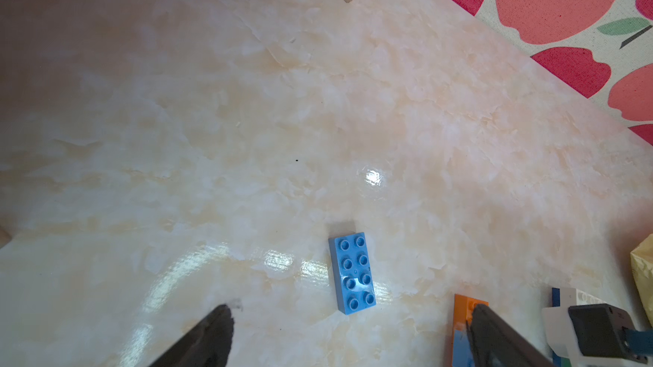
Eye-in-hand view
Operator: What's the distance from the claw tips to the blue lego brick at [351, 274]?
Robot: 14.0 cm from the fingertips.
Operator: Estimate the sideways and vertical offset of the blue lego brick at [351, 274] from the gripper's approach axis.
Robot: Move the gripper 0.2 cm to the left and 9.3 cm down.
